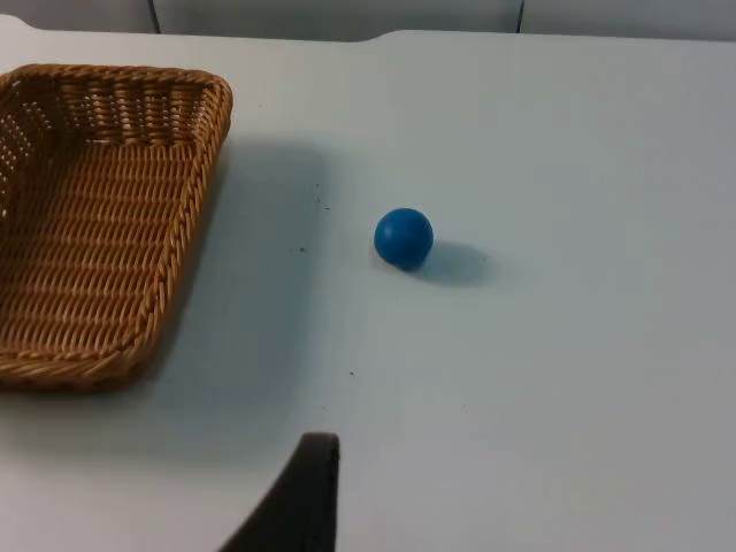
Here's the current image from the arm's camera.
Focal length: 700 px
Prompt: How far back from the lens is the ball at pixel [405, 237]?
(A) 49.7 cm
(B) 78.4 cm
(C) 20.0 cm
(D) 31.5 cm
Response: A

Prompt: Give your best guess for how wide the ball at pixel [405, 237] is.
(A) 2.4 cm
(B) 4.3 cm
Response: B

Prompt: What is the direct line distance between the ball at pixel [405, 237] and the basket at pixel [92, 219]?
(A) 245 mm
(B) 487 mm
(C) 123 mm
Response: A

